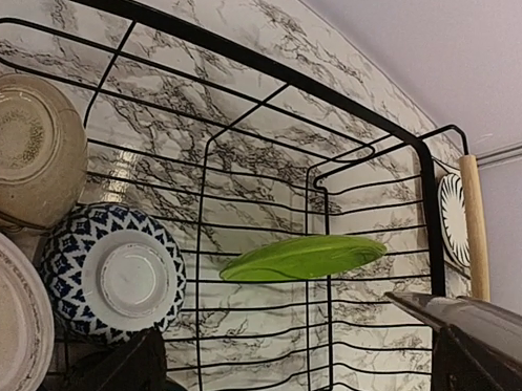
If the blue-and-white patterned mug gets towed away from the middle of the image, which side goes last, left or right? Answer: right
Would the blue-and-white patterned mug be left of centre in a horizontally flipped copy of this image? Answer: no
